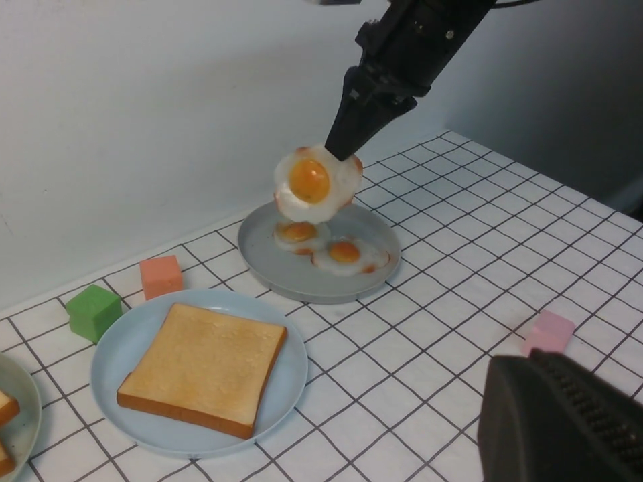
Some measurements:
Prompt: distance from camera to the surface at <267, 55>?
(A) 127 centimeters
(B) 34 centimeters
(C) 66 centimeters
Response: C

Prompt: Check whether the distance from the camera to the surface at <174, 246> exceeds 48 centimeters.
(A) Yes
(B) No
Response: A

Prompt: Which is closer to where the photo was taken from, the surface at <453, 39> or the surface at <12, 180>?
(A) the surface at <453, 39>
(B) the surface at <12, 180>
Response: A

